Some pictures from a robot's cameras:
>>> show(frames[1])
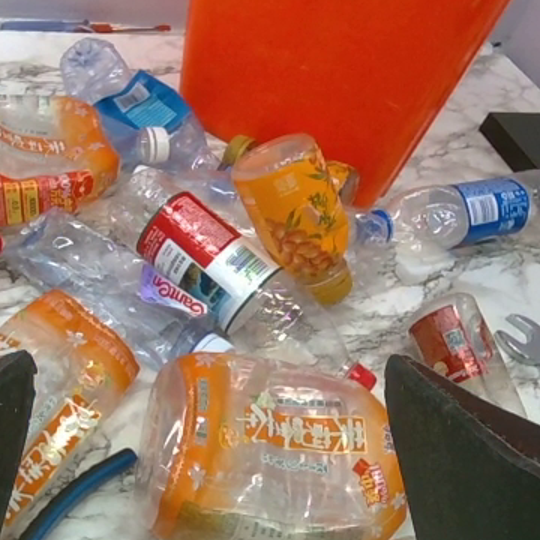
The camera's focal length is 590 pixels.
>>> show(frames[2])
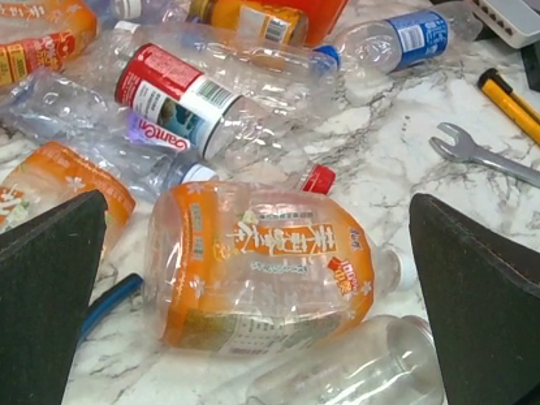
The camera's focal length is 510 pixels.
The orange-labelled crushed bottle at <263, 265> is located 193 mm from the end effector's fingertips.
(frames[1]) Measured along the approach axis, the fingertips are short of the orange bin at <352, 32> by 365 mm.
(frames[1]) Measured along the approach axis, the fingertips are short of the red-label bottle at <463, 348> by 158 mm.
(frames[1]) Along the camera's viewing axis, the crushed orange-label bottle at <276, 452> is 326 mm out.
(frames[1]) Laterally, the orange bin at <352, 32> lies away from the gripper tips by 97 mm right.
